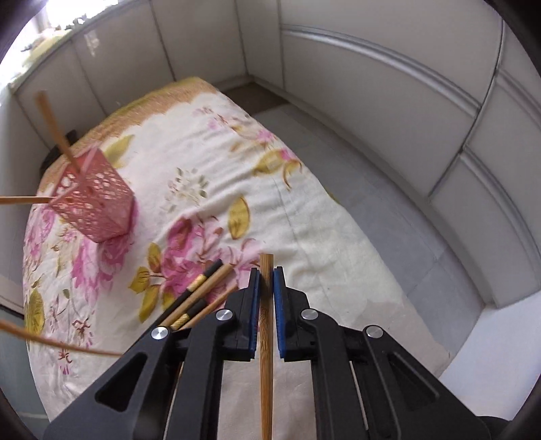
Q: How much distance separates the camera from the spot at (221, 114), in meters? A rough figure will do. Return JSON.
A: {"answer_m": 0.32}
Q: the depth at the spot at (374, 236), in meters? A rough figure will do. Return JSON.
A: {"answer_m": 0.52}
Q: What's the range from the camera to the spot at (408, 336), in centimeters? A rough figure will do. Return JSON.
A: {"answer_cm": 13}
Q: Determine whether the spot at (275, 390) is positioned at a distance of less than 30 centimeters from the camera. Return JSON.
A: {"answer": true}
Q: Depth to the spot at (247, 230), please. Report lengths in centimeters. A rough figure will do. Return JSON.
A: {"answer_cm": 20}
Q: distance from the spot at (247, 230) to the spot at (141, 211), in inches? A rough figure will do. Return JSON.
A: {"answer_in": 6}
